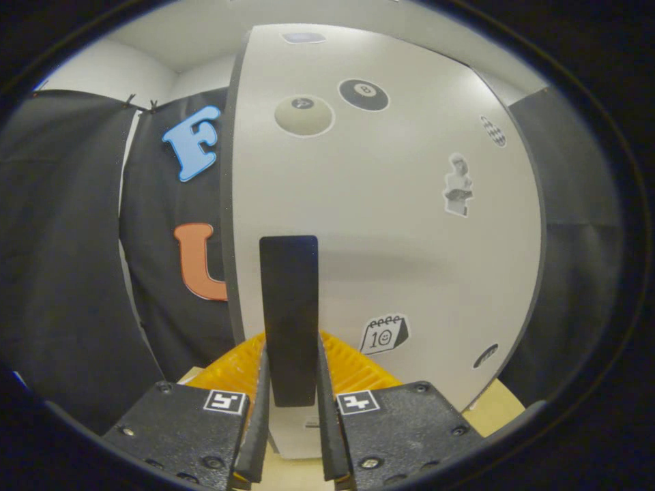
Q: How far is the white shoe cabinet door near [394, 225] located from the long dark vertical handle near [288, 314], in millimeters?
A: 109 millimeters.
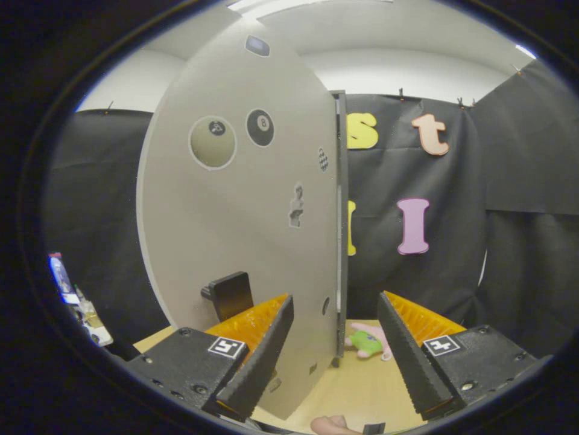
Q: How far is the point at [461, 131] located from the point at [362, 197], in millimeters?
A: 733 millimeters.
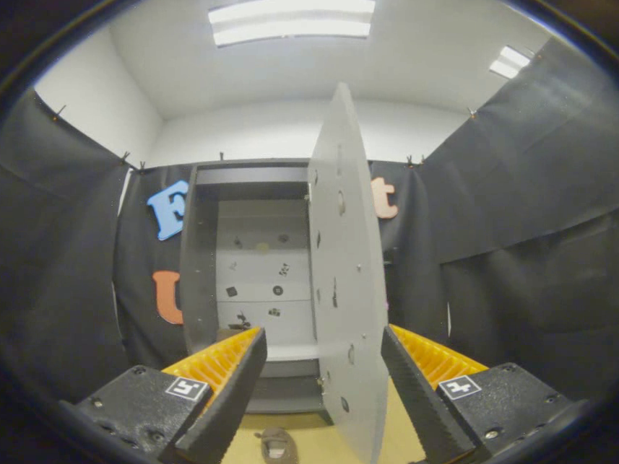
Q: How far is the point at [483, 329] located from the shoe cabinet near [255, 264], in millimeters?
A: 1093 millimeters.
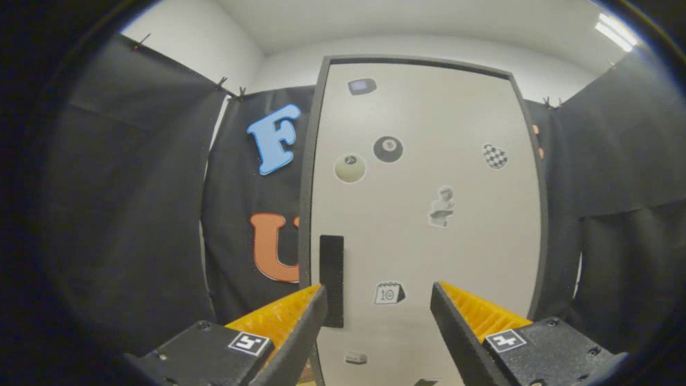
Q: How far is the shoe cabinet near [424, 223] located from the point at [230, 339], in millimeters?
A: 266 millimeters.
